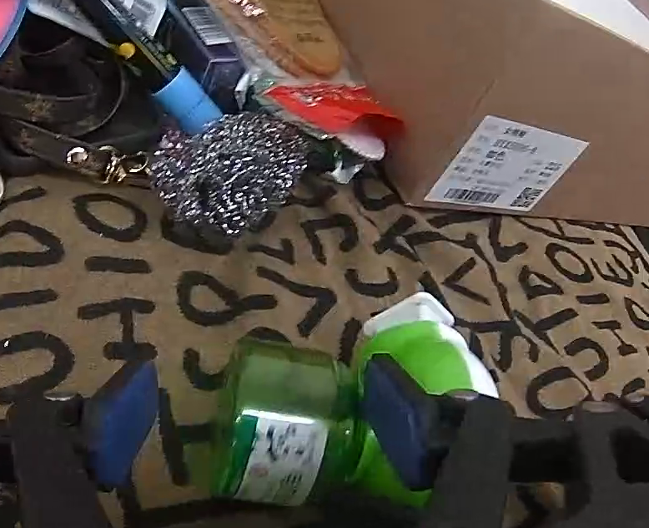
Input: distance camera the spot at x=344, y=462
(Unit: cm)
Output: It's roughly 15.0 cm from the lens.
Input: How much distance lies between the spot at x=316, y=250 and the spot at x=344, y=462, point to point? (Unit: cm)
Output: That's roughly 12.0 cm.
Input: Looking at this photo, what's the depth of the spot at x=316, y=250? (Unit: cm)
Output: The depth is 25.6 cm.
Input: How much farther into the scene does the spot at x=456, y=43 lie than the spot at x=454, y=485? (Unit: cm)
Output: Looks like 17.6 cm.
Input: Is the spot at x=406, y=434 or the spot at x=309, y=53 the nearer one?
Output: The spot at x=406, y=434 is closer.
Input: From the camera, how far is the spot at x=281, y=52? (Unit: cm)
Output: I'd say 25.2 cm.
